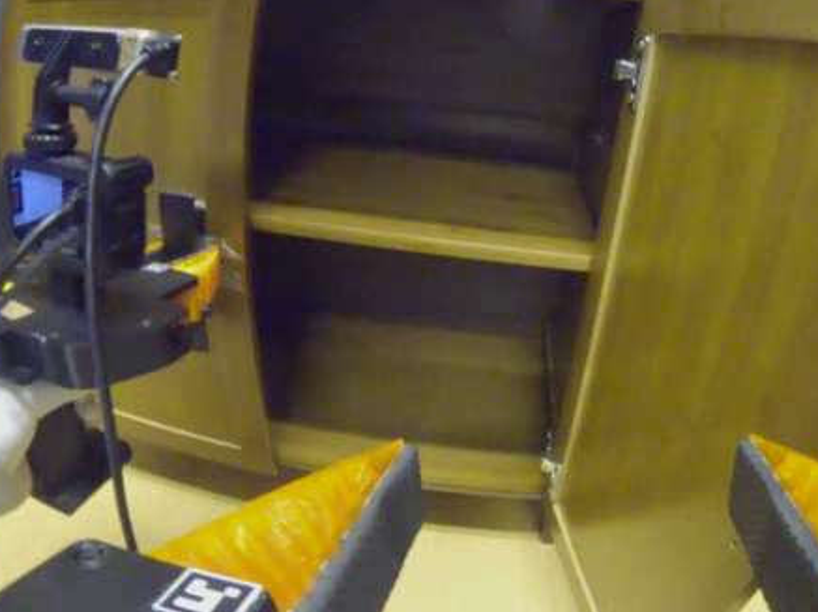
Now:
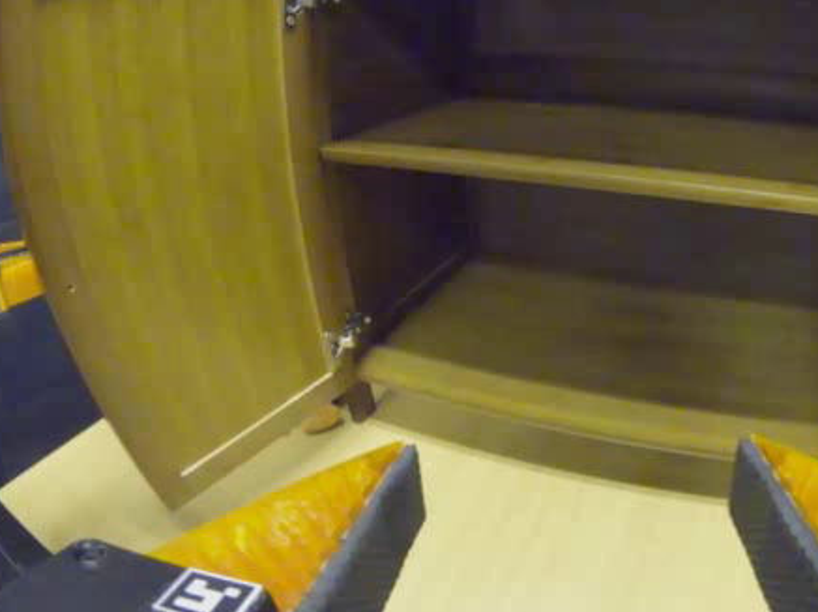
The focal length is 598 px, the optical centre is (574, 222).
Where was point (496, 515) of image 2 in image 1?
hidden
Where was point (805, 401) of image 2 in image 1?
[508, 432]
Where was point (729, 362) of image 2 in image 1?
[423, 392]
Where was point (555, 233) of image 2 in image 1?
[261, 264]
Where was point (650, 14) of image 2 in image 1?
[354, 48]
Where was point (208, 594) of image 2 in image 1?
on the gripper
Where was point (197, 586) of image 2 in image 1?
on the gripper
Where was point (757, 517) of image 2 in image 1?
on the gripper
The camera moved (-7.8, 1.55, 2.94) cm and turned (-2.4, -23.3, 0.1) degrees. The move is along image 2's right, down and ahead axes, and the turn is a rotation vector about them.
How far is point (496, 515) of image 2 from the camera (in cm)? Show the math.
In image 1: hidden, so can't triangulate
Depth by eye ≈ 54.3 cm
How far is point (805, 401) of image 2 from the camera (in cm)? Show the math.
In image 1: (508, 432)
Lens distortion: too large to triangulate
Depth by eye ≈ 59.6 cm
